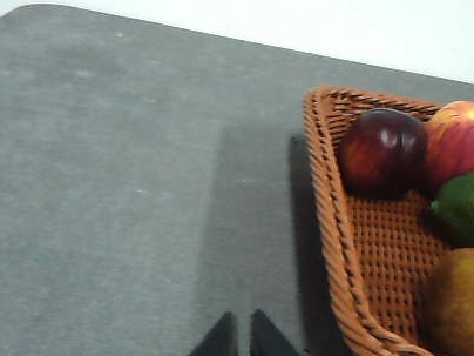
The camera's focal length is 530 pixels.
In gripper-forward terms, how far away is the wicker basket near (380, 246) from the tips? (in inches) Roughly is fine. About 8 inches along the axis.
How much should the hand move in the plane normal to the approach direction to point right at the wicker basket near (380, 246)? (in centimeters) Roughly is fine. You'd move 9 centimeters to the right and 8 centimeters down.
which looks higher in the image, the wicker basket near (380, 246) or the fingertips In the image, the wicker basket near (380, 246) appears higher than the fingertips.
